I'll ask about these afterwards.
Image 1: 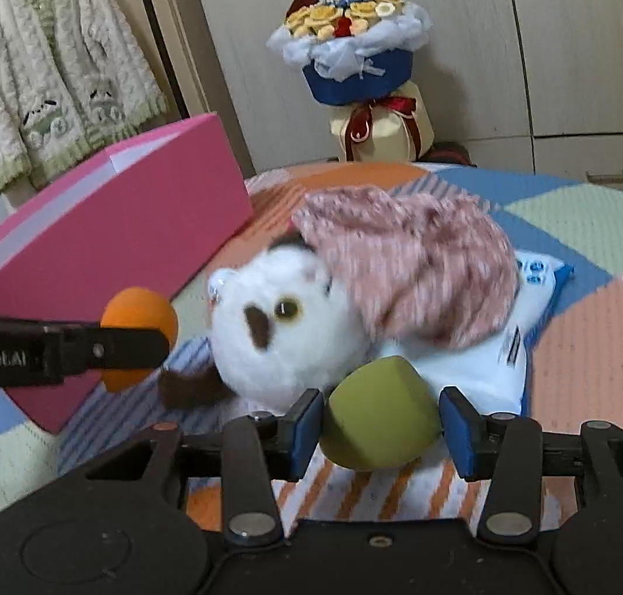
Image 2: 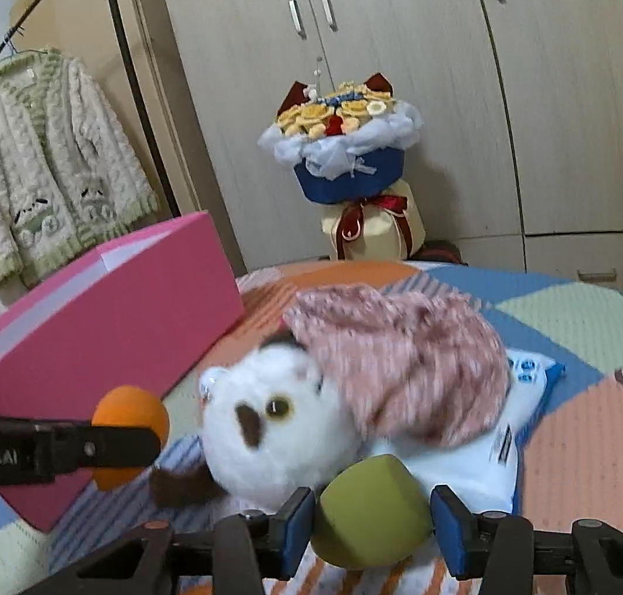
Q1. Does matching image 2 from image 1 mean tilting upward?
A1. Yes

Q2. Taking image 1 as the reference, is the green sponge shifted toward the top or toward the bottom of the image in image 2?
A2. Toward the bottom

